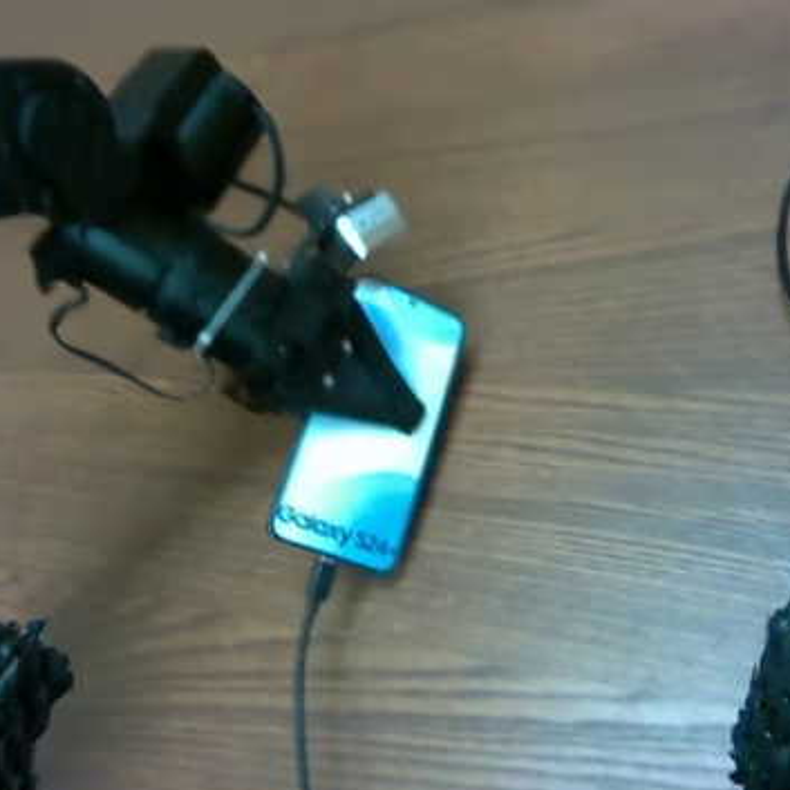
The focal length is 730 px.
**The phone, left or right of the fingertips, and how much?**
Lining my fingers up with the phone takes a sideways move of 35 mm to the left.

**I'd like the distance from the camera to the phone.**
The camera is separated from the phone by 401 mm.

